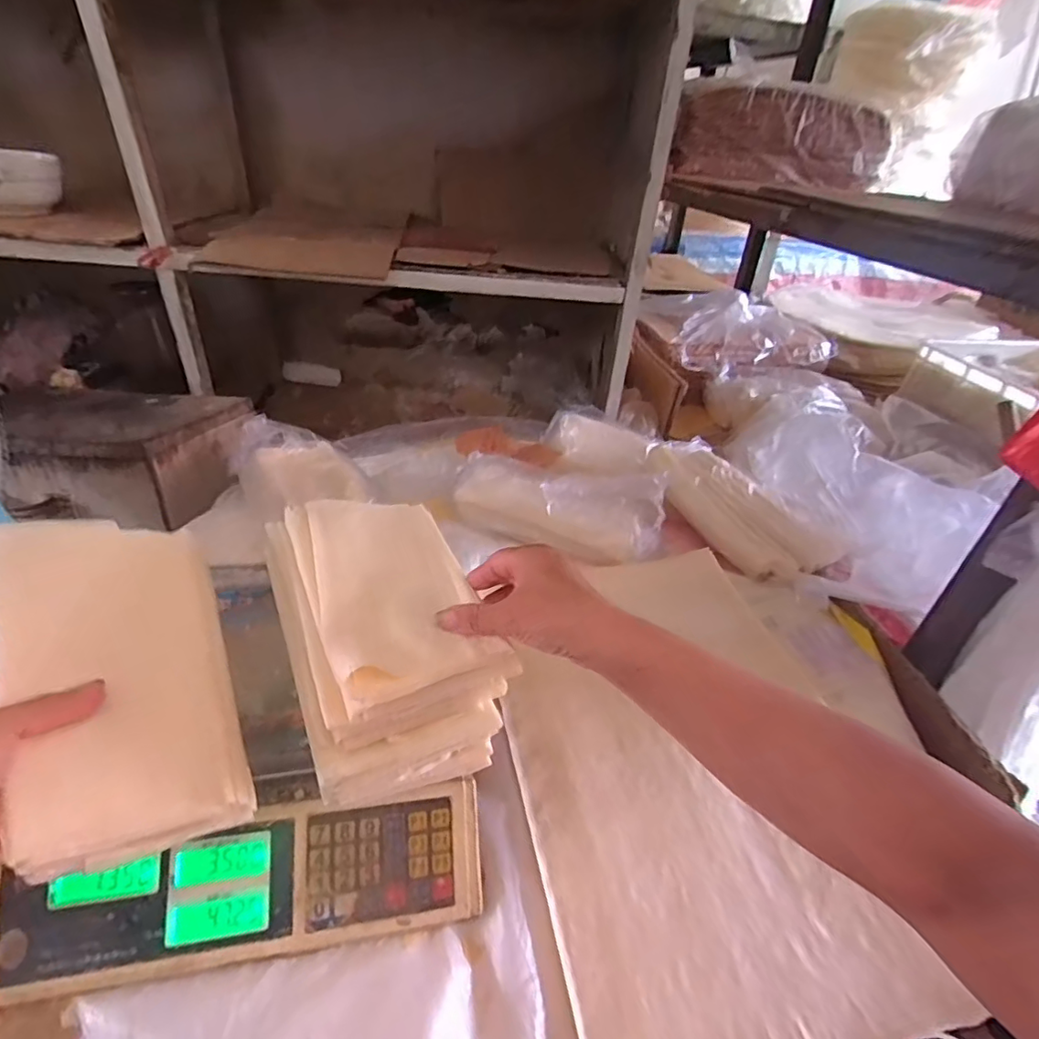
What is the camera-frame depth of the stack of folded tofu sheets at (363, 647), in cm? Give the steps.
Edges: (341, 500), (411, 790)
Real span parallel to the image plane ≈ 23.6 cm
Span in pixels = √((411 - 341)² + (790 - 500)²) = 298 px
Focal length ≈ 560 px
Distance from the camera = focal length × real span / span in pixels = 560 × 23.6 / 298 = 44.3 cm
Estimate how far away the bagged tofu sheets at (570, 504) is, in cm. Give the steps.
Edges: (453, 498), (662, 524)
Real span parallel to the image plane ≈ 28.5 cm
Span in pixels = √((662 - 453)² + (524 - 498)²) = 211 px
Distance from the camera = focal length × real span / span in pixels = 560 × 28.5 / 211 = 75.6 cm
